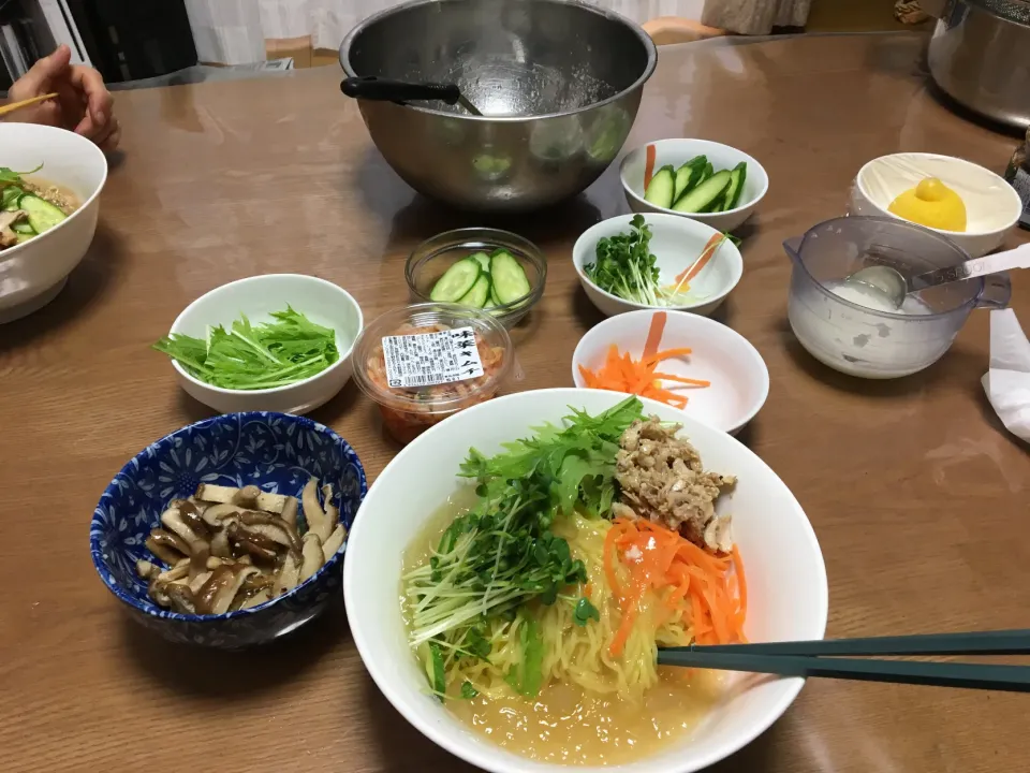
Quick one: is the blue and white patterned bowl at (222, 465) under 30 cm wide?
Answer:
Yes.
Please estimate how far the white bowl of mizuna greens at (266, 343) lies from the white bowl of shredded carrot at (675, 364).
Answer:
25.4 cm.
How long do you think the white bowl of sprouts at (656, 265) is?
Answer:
11.6 cm.
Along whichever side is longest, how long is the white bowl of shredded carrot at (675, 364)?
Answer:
11.9 cm.
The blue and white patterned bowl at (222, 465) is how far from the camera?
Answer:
51.2 cm.
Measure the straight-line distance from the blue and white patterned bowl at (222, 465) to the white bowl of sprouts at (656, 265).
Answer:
32.6 cm.
